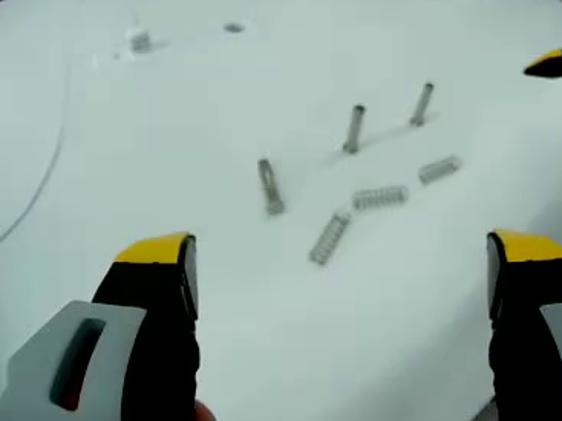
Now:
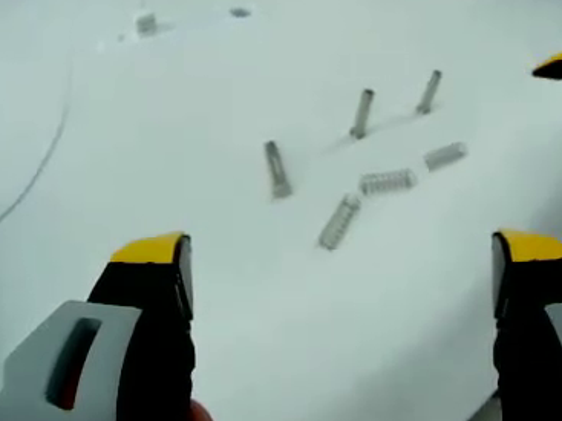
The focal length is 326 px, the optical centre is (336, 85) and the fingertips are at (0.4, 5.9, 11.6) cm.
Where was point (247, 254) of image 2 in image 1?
[242, 270]
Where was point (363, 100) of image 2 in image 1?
[355, 116]
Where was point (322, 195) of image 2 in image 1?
[313, 213]
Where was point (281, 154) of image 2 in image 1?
[274, 171]
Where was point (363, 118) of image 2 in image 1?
[355, 133]
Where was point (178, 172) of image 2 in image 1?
[175, 188]
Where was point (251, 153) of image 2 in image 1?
[247, 171]
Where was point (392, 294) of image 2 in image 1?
[386, 307]
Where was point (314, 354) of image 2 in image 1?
[310, 365]
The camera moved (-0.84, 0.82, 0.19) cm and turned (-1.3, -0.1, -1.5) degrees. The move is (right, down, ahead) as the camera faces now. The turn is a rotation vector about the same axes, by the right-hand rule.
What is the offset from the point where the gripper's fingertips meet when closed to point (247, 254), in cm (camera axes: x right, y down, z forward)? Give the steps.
In image 1: (242, 270)
Lens distortion: too large to triangulate
Depth by eye ≈ 21.7 cm
Right of the camera ≈ -6.8 cm
Down from the camera ≈ 12.9 cm
Offset = (right, down, depth) − fingertips = (-6.8, 12.9, 21.7) − (0.4, 5.9, 11.6) = (-7.2, 7.0, 10.1) cm
If I closed now, would that point be between the fingertips? no
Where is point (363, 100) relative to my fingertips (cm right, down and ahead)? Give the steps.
In image 1: (355, 116)
Lens distortion: small
Without the rotation = (355, 116) rotated by (1.3, 0.1, 1.5) degrees = (355, 109)
Parallax in y = 109 − 100 = 9 px, too small to triangulate
Depth by eye ≈ 31.5 cm
Right of the camera = (x − centre x) × depth / focal length = (363 − 336) × 31.5 / 326 = 2.6 cm
Down from the camera = (y − centre y) × depth / focal length = (100 − 85) × 31.5 / 326 = 1.4 cm
Offset = (right, down, depth) − fingertips = (2.6, 1.4, 31.5) − (0.4, 5.9, 11.6) = (2.2, -4.5, 19.9) cm
If I closed now, would that point be between the fingertips? no
